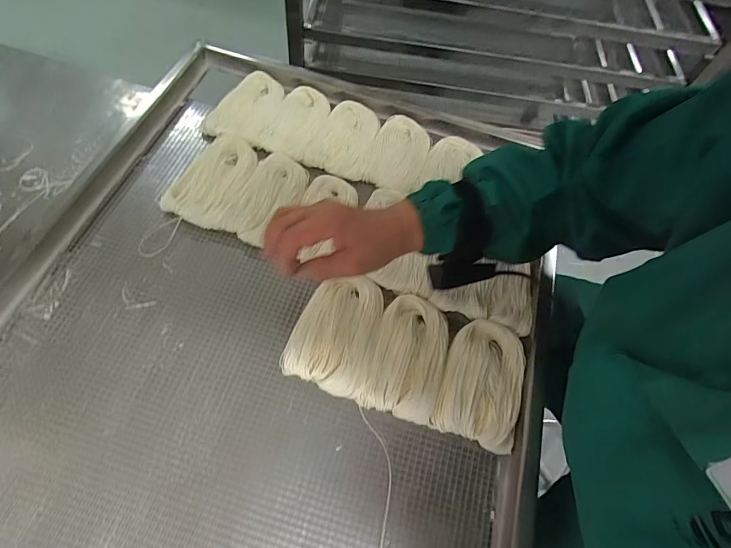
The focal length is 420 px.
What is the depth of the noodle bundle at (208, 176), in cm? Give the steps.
Opposite edges: (236, 136), (185, 221)
True span ≈ 13.0 cm
Span in the image = √((236 − 185)² + (221 − 136)²) = 99 px
Depth = focal length × true span ÷ span in the image = 420 × 13.0 ÷ 99 = 55.2 cm
